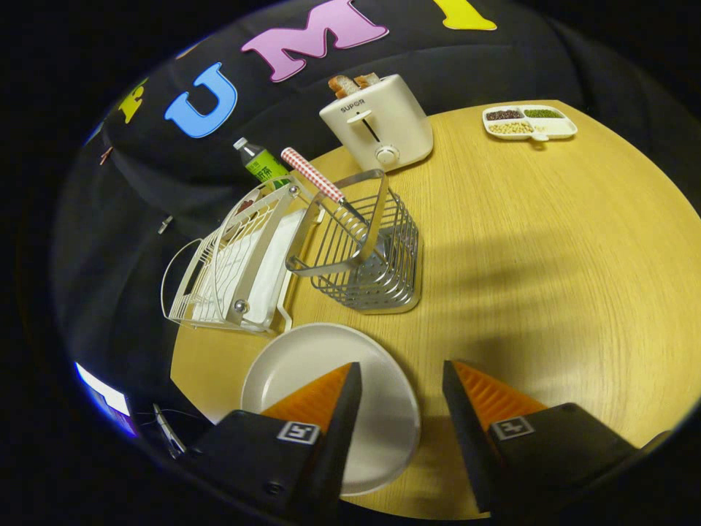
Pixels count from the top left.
distance from camera to the white plate @ (323, 365) (inches): 7.9
depth at the toaster @ (377, 120) (inches): 10.2
the spot at (564, 319)-the wooden worktop @ (549, 277) closer to camera: spot at (564, 319)
the bottle @ (261, 162) range from camera (inches): 16.7
measured distance the spoon @ (315, 177) to the wooden worktop @ (549, 277) (inches): 8.2
estimated 3D distance, the toaster @ (377, 120) to the spot at (446, 296) (inches): 10.3
d(the divided tray @ (529, 121), the bottle @ (261, 162)) (inches): 19.0
closer to camera (the spoon @ (315, 177) vs the spot at (296, 147)): spoon @ (315, 177)
